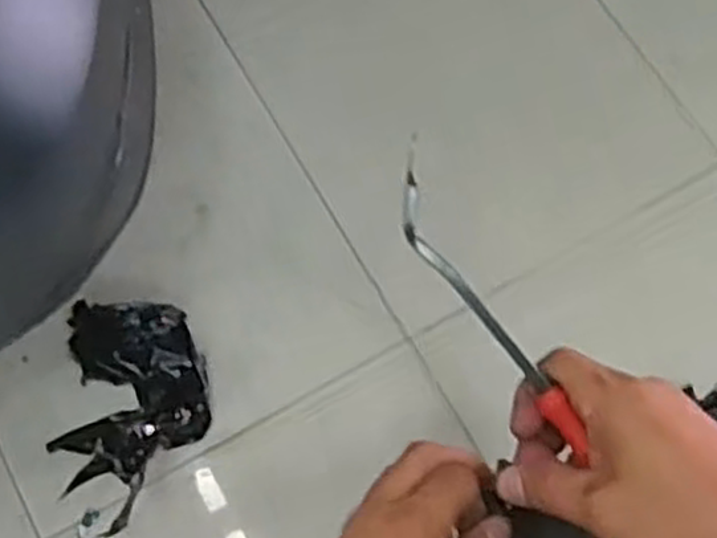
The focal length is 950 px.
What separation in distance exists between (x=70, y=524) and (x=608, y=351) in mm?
821

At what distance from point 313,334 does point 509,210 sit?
397mm

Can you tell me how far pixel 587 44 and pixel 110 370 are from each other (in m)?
0.946

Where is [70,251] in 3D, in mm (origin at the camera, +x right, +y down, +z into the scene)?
(-285, -18, 931)

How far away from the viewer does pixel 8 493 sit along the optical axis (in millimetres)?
1327

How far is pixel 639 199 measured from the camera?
4.947 feet

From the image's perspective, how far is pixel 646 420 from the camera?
38.4 centimetres

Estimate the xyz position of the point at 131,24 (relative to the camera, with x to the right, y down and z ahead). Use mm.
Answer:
(-222, -239, 921)

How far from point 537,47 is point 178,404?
2.853 feet

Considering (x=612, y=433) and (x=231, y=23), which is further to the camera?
(x=231, y=23)

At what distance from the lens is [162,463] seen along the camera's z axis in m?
1.307

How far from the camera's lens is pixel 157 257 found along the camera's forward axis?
4.639 feet

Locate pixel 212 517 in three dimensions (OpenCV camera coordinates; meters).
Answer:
(-0.204, 0.347, 1.320)

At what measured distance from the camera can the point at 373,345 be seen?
145.9 centimetres

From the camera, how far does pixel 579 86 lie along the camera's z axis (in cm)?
159.5

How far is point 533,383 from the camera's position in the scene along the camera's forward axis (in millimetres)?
428

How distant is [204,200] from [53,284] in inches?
21.42

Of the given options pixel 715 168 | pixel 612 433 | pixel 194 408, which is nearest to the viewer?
pixel 612 433

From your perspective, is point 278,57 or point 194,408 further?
point 278,57

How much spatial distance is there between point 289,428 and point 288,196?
38.1 centimetres

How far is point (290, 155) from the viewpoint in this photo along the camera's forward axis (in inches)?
61.62

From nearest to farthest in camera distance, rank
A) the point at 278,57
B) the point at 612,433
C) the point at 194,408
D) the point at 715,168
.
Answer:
the point at 612,433 < the point at 194,408 < the point at 715,168 < the point at 278,57

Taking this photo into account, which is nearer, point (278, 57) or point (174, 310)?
point (174, 310)
